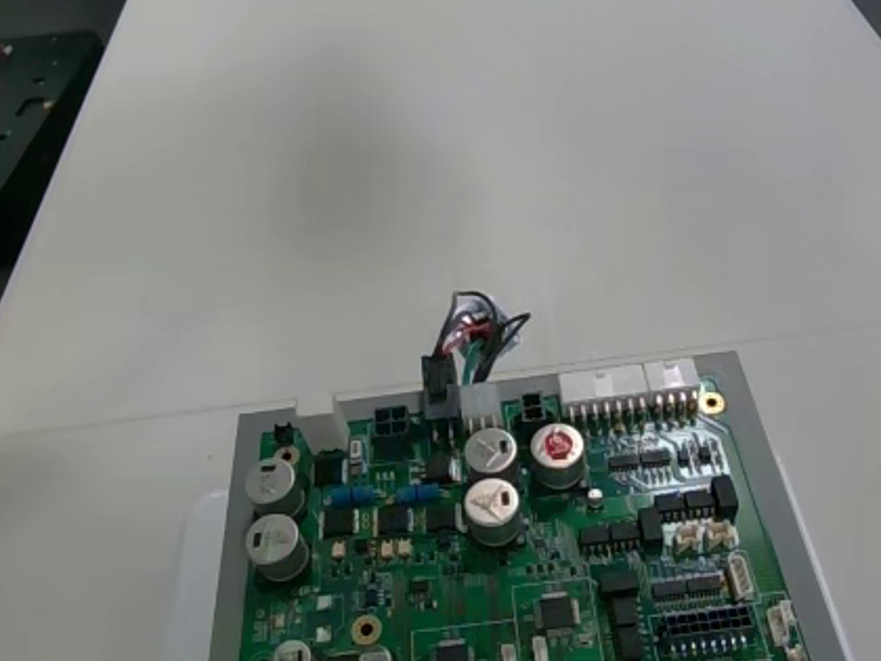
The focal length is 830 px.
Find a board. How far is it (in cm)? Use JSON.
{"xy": [716, 607], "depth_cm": 25.3}
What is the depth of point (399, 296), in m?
0.561
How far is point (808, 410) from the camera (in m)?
0.464
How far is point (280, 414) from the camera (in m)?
0.315
